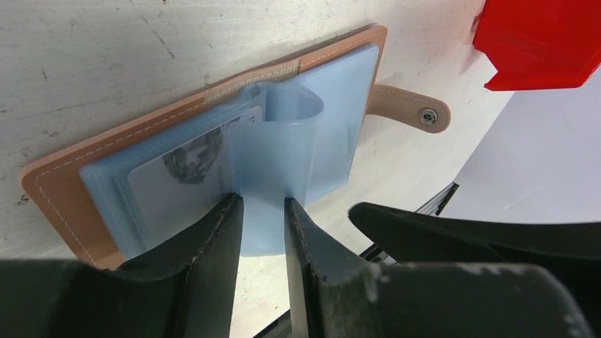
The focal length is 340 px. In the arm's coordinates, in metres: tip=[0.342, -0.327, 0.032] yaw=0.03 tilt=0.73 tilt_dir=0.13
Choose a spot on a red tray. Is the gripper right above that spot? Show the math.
Red tray: at (542, 29)
Where the gripper would land: (256, 198)
Error right in the picture ≈ 0.212 m
Error up in the picture ≈ 0.025 m
Picture right, in the arm's axes = (cos(yaw), sin(yaw)) = (cos(0.03), sin(0.03)) = (1.000, 0.030)
Picture up, in the arm's axes = (-sin(yaw), cos(yaw)) = (-0.030, 1.000)
Move = error right * picture right + error up * picture up = 0.212 * (1.000, 0.030) + 0.025 * (-0.030, 1.000) = (0.211, 0.031) m
Goal = tip + move = (0.342, -0.327) + (0.211, 0.031) = (0.553, -0.296) m
Length of the move = sqrt(0.211^2 + 0.031^2) = 0.213 m
Lined up (within 0.02 m)? 0.213 >= 0.02, so no
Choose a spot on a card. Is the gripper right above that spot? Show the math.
Card: at (191, 164)
Where the gripper would land: (256, 198)
Error right in the picture ≈ -0.023 m
Error up in the picture ≈ 0.033 m
Picture right, in the arm's axes = (cos(yaw), sin(yaw)) = (cos(0.03), sin(0.03)) = (1.000, 0.030)
Picture up, in the arm's axes = (-sin(yaw), cos(yaw)) = (-0.030, 1.000)
Move = error right * picture right + error up * picture up = -0.023 * (1.000, 0.030) + 0.033 * (-0.030, 1.000) = (-0.024, 0.032) m
Goal = tip + move = (0.342, -0.327) + (-0.024, 0.032) = (0.318, -0.295) m
Length of the move = sqrt((-0.024)^2 + 0.032^2) = 0.040 m
Lined up (within 0.02 m)? 0.040 >= 0.02, so no
